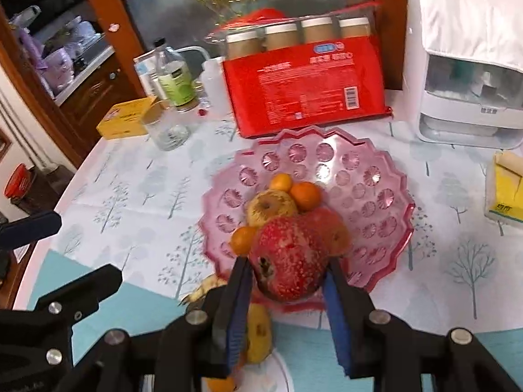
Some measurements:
the red fruit at x=289, y=257 width estimate (meters): 0.029
the yellow tissue box at x=513, y=198 depth (from camera) (meters): 0.307
distance from camera to the red fruit at x=289, y=257 (meters): 0.099
the pink bowl observed depth (meters): 0.400
lens-to-small orange at x=243, y=237 distance (meters): 0.335
